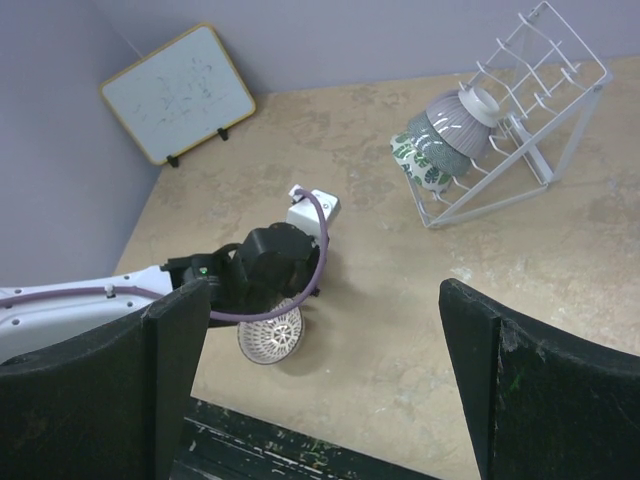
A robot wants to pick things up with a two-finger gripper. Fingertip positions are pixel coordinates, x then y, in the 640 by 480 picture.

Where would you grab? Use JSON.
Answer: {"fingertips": [[524, 93], [550, 141]]}

